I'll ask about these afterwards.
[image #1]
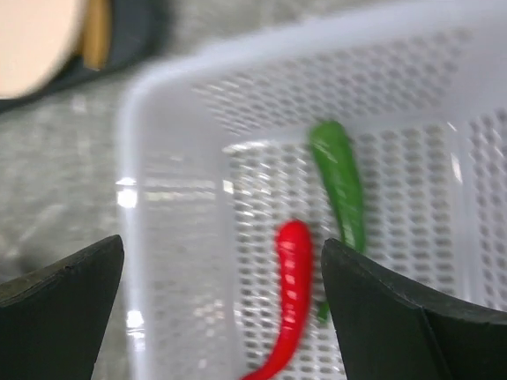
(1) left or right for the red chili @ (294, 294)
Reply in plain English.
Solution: It's right for the red chili @ (294, 294).
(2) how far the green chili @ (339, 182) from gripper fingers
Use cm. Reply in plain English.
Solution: I estimate 14.1 cm.
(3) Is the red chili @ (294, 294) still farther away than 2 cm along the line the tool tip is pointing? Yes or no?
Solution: yes
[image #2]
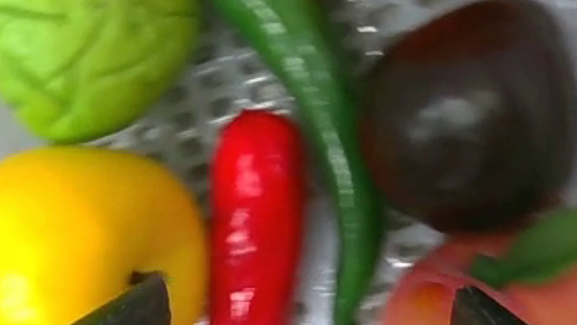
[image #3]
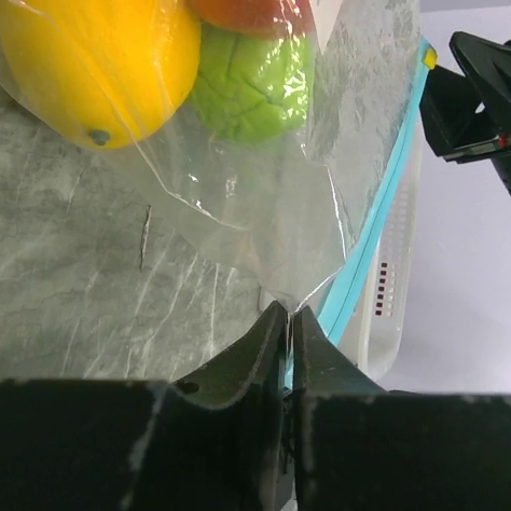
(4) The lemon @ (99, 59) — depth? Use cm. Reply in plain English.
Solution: Close to 12.5 cm.
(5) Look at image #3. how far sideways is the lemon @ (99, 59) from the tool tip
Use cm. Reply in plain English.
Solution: Around 5.7 cm to the left.
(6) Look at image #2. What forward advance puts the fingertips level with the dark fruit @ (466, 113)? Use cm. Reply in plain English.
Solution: Estimated 4.5 cm.
